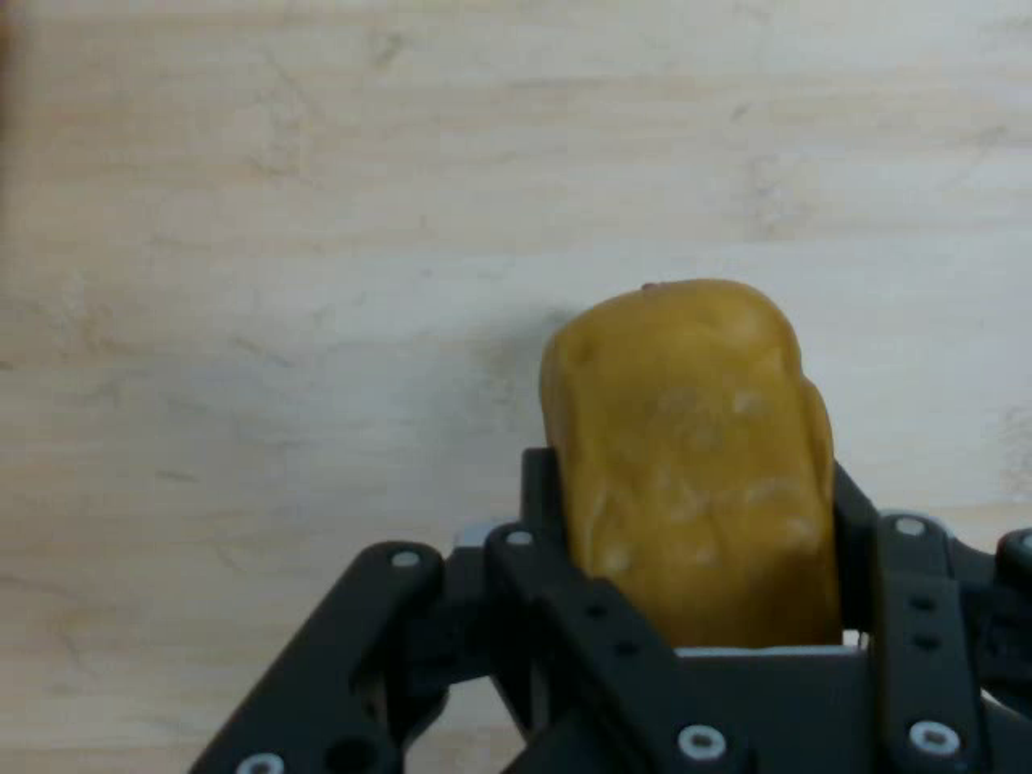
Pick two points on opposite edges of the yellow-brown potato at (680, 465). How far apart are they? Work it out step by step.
True size ≈ 4.4 cm
Edge pixels: (562, 473), (831, 457)
Size in pixels = √((831 − 562)² + (473 − 457)²) = 269 px
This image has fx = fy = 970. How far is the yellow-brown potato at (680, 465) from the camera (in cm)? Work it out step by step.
Distance from the camera = focal length × true size ÷ size in pixels = 970 × 4.4 ÷ 269 = 15.9 cm
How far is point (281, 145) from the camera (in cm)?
25.0
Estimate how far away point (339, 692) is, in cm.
11.0
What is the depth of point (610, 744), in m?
0.10
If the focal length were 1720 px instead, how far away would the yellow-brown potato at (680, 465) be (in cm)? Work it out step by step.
Distance from the camera = focal length × true size ÷ size in pixels = 1720 × 4.4 ÷ 269 = 28.1 cm
